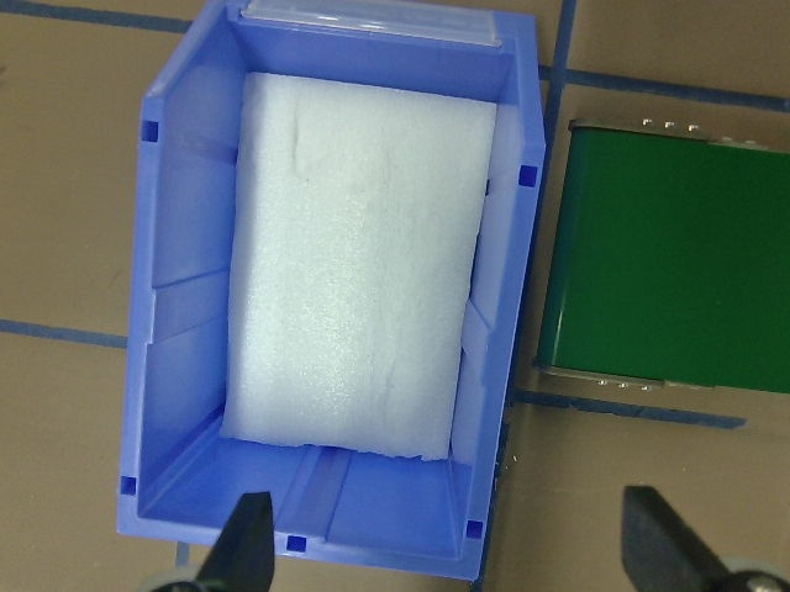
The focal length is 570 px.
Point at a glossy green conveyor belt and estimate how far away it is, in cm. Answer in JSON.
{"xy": [670, 280], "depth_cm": 36.4}
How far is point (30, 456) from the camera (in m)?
0.462
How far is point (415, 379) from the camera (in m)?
0.415
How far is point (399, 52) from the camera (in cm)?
35.7
